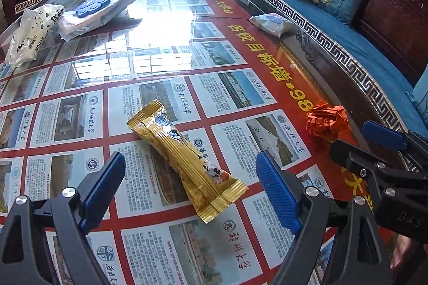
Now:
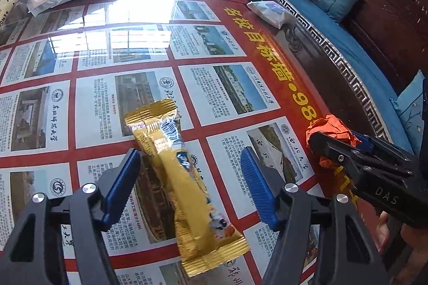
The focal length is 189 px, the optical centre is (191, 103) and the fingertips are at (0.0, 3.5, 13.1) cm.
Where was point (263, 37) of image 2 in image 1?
[264, 47]
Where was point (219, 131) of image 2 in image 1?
[221, 121]
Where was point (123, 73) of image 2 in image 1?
[145, 83]
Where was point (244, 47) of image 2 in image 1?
[246, 56]
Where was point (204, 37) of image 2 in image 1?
[210, 51]
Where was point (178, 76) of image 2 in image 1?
[188, 82]
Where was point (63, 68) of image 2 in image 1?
[97, 81]
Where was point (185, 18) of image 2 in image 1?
[194, 38]
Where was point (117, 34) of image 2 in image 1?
[138, 54]
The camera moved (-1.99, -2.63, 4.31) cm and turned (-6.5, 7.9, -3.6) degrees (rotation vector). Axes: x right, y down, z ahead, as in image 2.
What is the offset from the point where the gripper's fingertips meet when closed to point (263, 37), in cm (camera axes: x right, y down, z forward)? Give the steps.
Match in image 1: (264, 47)
Lens distortion: noticeable, but triangulation still works here
Without the rotation = (264, 47) rotated by (6.5, -7.9, 3.6) degrees = (242, 30)
Disparity in x = 242 − 263 = -21 px
Pixels from centre = 242 − 191 = 51 px
Depth = (focal length × move right − pixels from centre × move ahead) / disparity = (189 × (-1.99) − 51 × 4.31) / (-21) = (-376.11 − 219.81) / (-21) = -595.92 / (-21) = 28.4 cm
Right of the camera ≈ 12.0 cm
Down from the camera ≈ -10.9 cm
Offset = (right, down, depth) − fingertips = (12.0, -10.9, 28.4) − (0.0, 3.5, 13.1) = (12.0, -14.4, 15.3) cm
If I closed now, would that point be between the fingertips? no
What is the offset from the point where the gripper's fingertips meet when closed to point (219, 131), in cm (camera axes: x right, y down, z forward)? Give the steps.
Match in image 1: (221, 121)
Lens distortion: small
Without the rotation = (221, 121) rotated by (6.5, -7.9, 3.6) degrees = (194, 100)
Disparity in y = 100 − 131 = -31 px
Pixels from centre = 100 − 103 = -3 px
Depth = (focal length × move down − pixels from centre × move ahead) / disparity = (189 × (-2.63) − (-3) × 4.31) / (-31) = (-497.07 − (-12.93)) / (-31) = -484.14 / (-31) = 15.6 cm
Right of the camera = (x − centre x) × depth / focal length = (219 − 191) × 15.6 / 189 = 2.3 cm
Down from the camera = (y − centre y) × depth / focal length = (131 − 103) × 15.6 / 189 = 2.3 cm
Offset = (right, down, depth) − fingertips = (2.3, 2.3, 15.6) − (0.0, 3.5, 13.1) = (2.3, -1.2, 2.5) cm
If I closed now, would that point be between the fingertips? no
